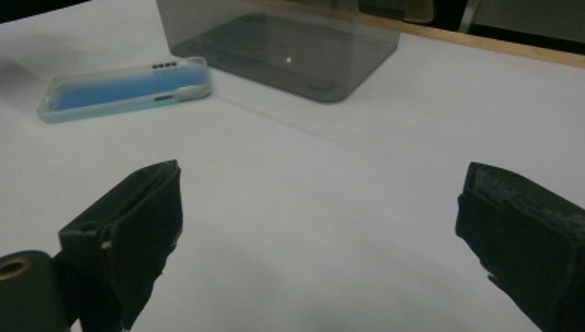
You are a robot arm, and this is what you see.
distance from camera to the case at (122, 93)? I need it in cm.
Approx. 30.1 cm.
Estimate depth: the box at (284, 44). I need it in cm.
Approx. 27.1 cm.
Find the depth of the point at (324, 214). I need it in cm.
Approx. 19.7 cm.
